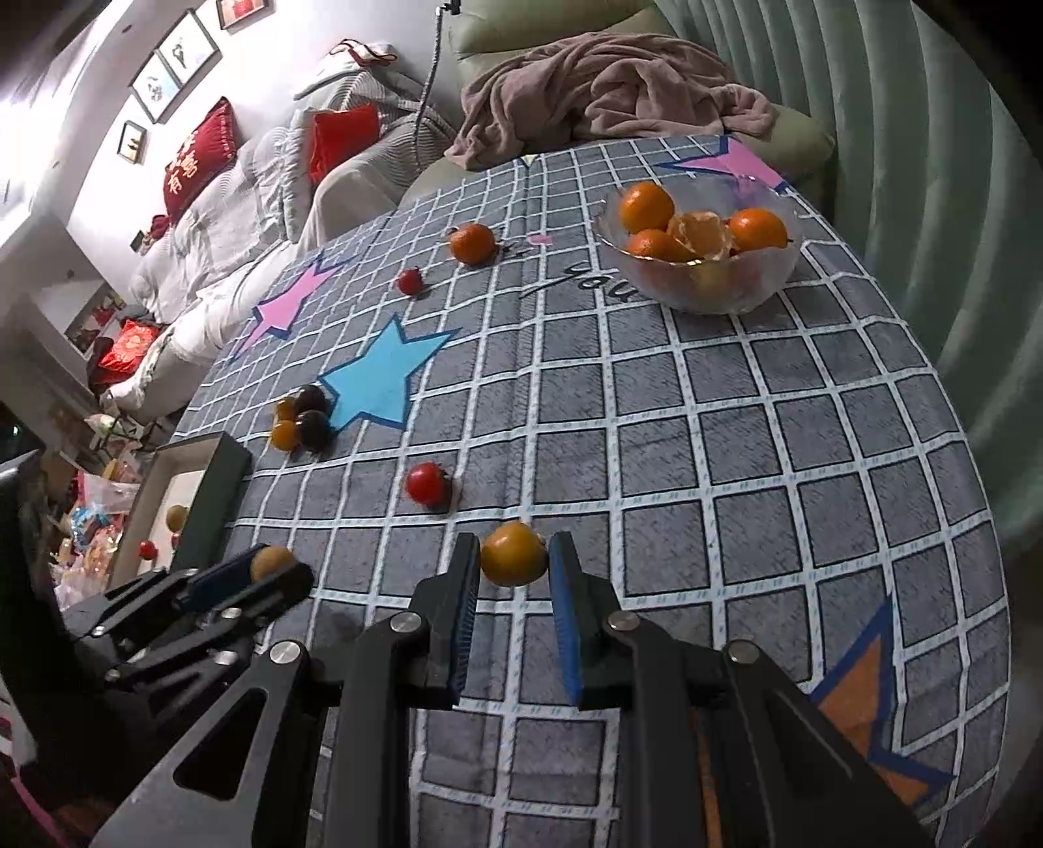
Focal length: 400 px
**depth from camera for the frosted translucent bowl at pixel column 715, row 287
Give it in centimetres. Number only.**
17.0

**Estimate the distance from the camera to the blue star at pixel column 371, row 387. Give it in centimetres. Number only.**
27.5

**is the shiny red tomato at pixel column 425, row 484 thinner than 0.9 cm across**
no

**Camera-wise, the dull tan round fruit at pixel column 512, row 554 or the brownish round fruit at pixel column 273, row 558, which is closer?**
dull tan round fruit

**how far away is the shiny red tomato at pixel column 425, row 484 from the camera in this shot
Give it in centimetres. Number only.**
19.0

